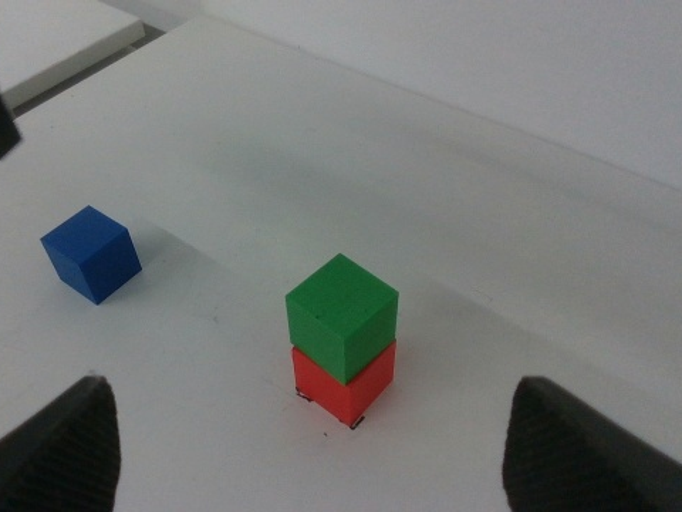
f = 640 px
Input: For alignment with the green cube at [341, 305], what lateral step should the arm take?
Output: Right 0.031 meters
Input: Along the gripper's pointing direction, would the blue block at [88, 246] lie beyond a 0.3 meters advance?
Output: Yes
Input: find the forward offset of the green cube at [341, 305] from the fingertips along the tool axis
Output: 0.252 meters
